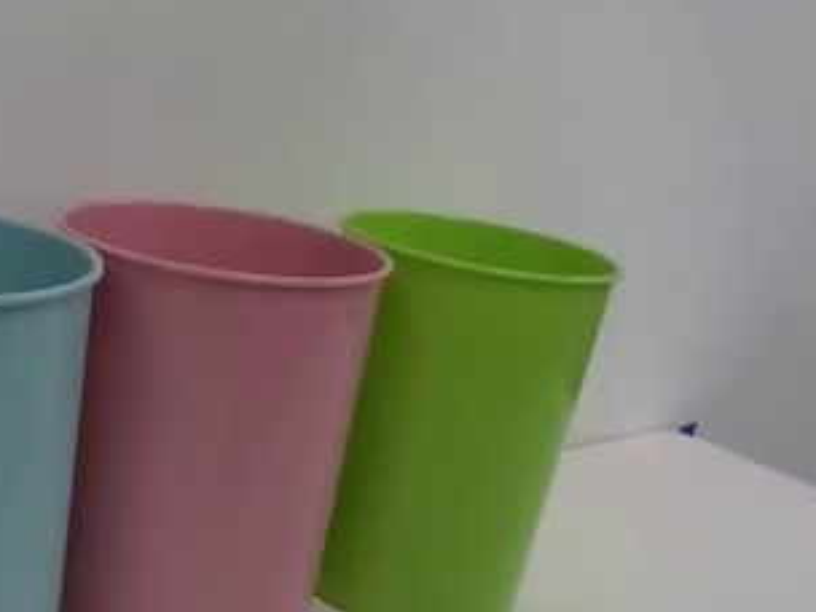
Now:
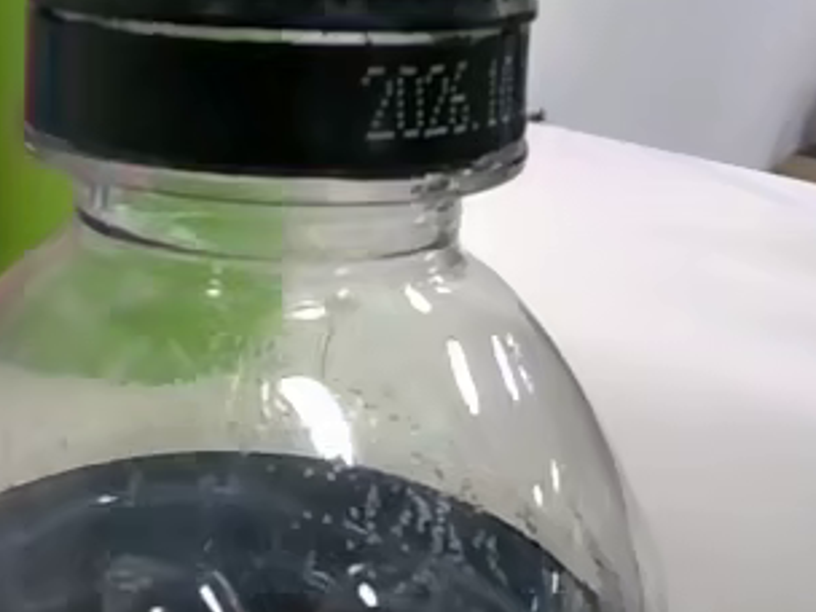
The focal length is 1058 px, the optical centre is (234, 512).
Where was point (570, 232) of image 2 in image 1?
[715, 555]
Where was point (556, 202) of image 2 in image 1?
[706, 525]
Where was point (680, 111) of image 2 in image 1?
[809, 425]
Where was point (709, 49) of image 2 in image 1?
out of view
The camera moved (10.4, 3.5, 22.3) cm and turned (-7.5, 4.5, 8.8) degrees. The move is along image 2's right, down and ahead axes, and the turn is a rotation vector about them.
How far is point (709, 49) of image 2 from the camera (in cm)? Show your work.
Match in image 1: out of view, so can't triangulate
Depth ~ 101.7 cm
